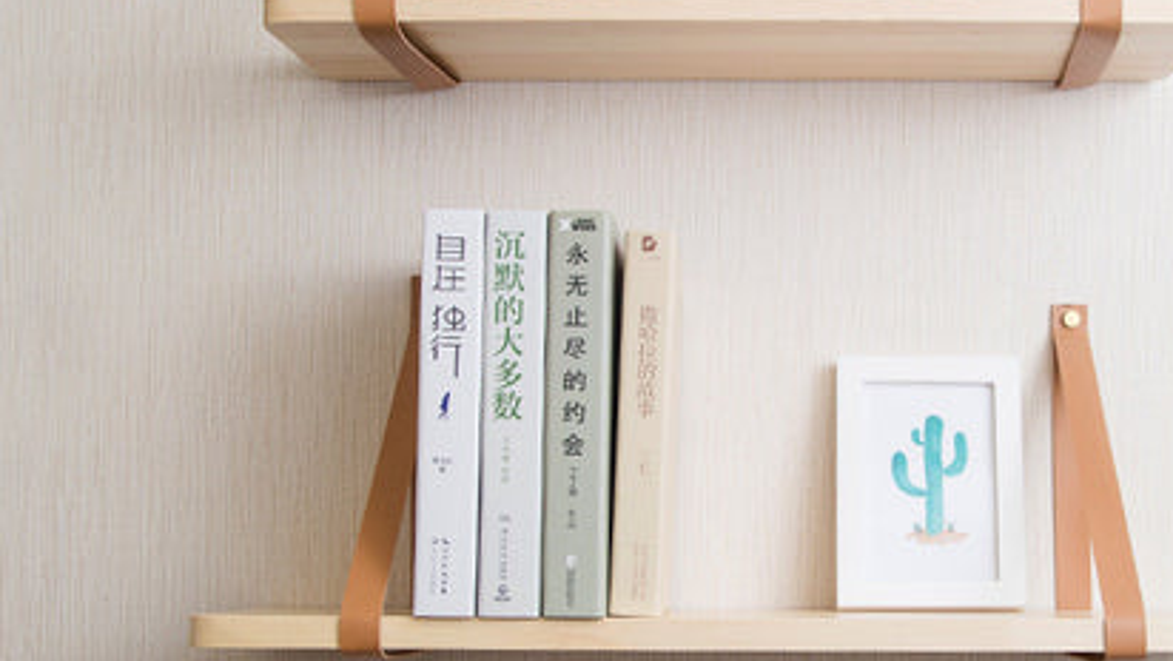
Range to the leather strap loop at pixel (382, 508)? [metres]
1.45 m.

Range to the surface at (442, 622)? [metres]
1.39 m.

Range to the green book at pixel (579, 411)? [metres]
1.40 m.

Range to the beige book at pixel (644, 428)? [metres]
1.41 m.

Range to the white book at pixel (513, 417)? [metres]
1.40 m.

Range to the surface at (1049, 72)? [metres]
1.51 m.

